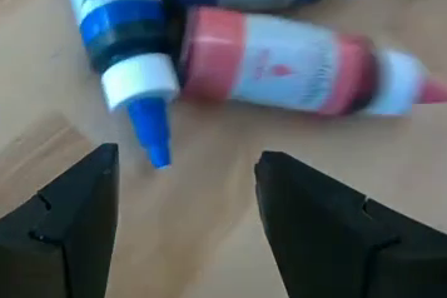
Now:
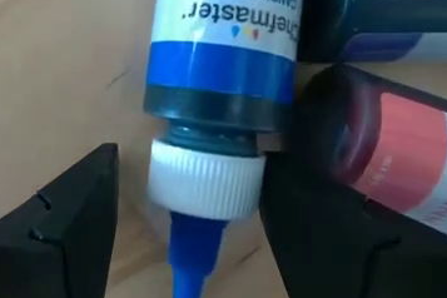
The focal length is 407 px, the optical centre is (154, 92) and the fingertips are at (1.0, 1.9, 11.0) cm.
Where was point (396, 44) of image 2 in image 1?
out of view
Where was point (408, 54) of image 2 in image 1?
out of view
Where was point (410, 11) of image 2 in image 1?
out of view
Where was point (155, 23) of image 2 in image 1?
[76, 15]
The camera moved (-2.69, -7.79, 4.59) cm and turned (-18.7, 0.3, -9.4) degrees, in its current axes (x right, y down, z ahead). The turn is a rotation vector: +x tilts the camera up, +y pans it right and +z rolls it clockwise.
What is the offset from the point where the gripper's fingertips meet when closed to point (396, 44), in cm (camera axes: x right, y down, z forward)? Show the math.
Match in image 1: out of view, so can't triangulate
Estimated depth ≈ 9.6 cm
Right of the camera = (x - centre x) × depth / focal length = (396 - 154) × 9.6 / 407 = 5.7 cm
Down from the camera = (y - centre y) × depth / focal length = (44 - 92) × 9.6 / 407 = -1.1 cm
From the fingertips = (right, down, depth) - fingertips = (5.7, -1.1, 9.6) - (1.0, 1.9, 11.0) = (4.7, -3.0, -1.4) cm
Between the fingers? no
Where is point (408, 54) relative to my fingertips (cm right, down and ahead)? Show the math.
Match in image 1: out of view, so can't triangulate
Estimated depth ≈ 10.0 cm
Right of the camera = (x - centre x) × depth / focal length = (408 - 154) × 10.0 / 407 = 6.2 cm
Down from the camera = (y - centre y) × depth / focal length = (54 - 92) × 10.0 / 407 = -0.9 cm
From the fingertips = (right, down, depth) - fingertips = (6.2, -0.9, 10.0) - (1.0, 1.9, 11.0) = (5.2, -2.8, -1.0) cm
Between the fingers? no
